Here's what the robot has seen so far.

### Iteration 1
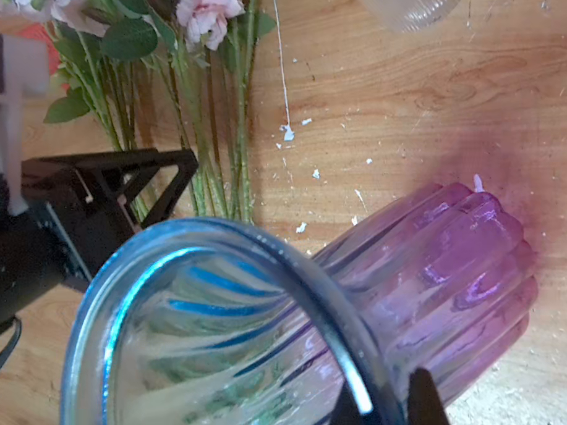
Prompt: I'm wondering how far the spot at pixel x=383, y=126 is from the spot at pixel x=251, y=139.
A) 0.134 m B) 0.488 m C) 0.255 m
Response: A

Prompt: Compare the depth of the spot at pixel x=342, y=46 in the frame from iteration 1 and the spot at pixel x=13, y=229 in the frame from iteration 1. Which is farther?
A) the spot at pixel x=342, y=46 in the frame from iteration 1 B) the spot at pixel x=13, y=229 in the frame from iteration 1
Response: A


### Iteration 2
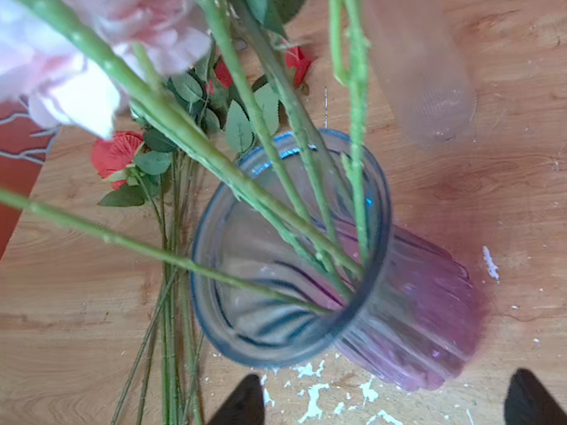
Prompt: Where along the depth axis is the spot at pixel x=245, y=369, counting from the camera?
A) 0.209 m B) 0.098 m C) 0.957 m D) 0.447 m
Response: D

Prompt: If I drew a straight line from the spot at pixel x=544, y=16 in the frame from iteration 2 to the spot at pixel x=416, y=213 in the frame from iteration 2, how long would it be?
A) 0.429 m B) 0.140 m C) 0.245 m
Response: C


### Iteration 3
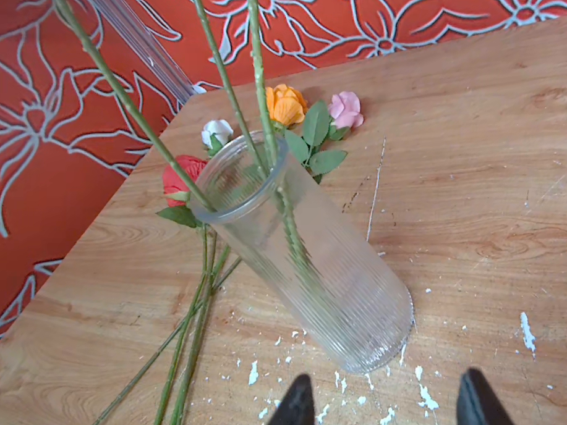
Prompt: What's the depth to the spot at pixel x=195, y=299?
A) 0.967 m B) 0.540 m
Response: B

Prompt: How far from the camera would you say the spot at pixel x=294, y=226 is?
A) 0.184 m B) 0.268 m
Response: B

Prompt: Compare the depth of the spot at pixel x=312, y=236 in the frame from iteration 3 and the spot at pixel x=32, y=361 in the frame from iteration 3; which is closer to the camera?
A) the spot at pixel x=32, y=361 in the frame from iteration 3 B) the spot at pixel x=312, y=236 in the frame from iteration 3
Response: B

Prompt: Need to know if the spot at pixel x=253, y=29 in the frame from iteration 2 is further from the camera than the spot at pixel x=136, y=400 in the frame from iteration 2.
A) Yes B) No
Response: B

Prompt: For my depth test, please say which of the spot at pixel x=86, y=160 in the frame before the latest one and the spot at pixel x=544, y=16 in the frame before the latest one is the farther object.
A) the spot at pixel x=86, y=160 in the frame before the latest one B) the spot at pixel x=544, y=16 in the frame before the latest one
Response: A

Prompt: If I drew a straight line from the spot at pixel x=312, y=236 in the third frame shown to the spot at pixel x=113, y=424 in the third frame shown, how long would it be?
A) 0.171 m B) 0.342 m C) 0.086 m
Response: B

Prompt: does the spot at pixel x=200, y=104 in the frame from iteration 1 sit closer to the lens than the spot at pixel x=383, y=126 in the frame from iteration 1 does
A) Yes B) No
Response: B

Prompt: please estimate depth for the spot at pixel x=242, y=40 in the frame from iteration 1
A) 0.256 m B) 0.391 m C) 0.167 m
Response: B

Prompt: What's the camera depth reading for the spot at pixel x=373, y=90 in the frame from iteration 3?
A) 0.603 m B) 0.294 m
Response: A

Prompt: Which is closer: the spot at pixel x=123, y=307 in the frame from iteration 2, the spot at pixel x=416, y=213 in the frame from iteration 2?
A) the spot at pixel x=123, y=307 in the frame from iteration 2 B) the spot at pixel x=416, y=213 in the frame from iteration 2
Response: B

